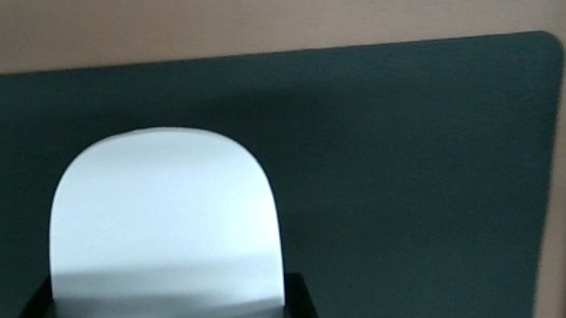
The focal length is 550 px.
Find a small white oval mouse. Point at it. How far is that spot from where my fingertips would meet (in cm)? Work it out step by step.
Where the fingertips would meet: at (176, 298), depth ~ 16.4 cm
Small white oval mouse: at (167, 269), depth ~ 14.6 cm
Ahead = object depth - fingertip depth = 14.6 - 16.4 = -1.8 cm
Right of the fingertips ~ -0.1 cm
Down from the fingertips ~ -1.5 cm
Distance = sqrt(ahead**2 + right**2 + down**2) = sqrt((-1.8)**2 + (-0.1)**2 + (-1.5)**2) = 2.3 cm
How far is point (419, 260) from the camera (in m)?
0.204
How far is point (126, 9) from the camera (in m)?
0.170
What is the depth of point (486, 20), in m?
0.179
